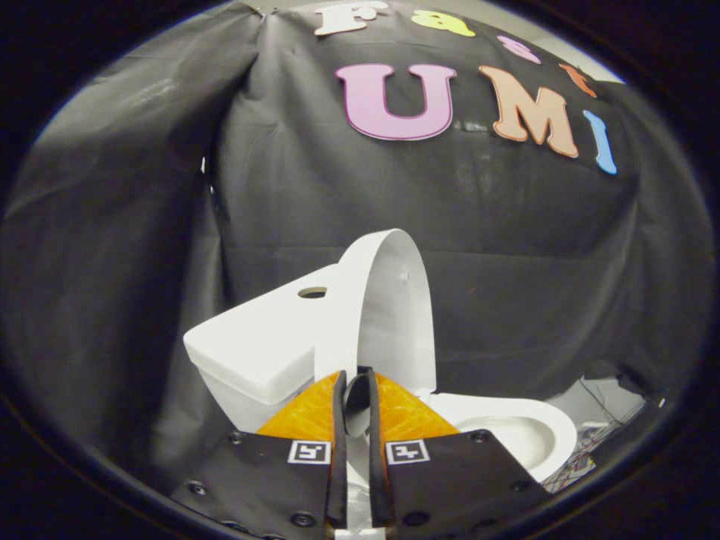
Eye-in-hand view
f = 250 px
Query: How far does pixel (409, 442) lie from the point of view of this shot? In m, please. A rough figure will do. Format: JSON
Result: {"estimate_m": 0.06}
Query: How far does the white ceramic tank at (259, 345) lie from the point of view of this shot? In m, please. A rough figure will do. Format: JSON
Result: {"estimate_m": 0.18}
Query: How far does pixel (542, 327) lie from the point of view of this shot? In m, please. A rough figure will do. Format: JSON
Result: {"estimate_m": 0.63}
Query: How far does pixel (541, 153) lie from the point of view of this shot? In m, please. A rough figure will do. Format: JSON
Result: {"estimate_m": 0.47}
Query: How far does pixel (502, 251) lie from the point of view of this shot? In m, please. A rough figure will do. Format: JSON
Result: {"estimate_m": 0.59}
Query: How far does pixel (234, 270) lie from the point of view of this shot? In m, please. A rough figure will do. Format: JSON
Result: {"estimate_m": 0.59}
